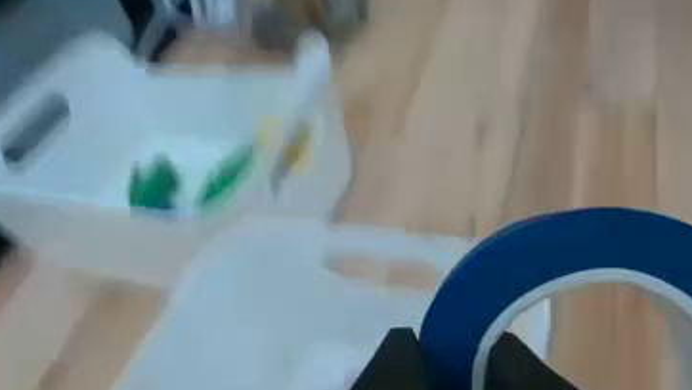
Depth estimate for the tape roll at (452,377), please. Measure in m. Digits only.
0.082
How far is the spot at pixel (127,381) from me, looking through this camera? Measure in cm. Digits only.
21.5
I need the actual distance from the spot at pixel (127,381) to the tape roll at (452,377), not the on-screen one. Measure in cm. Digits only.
16.5
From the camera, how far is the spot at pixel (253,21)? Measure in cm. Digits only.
53.4
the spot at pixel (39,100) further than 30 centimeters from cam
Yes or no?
Yes
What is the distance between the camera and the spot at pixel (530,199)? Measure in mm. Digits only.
332
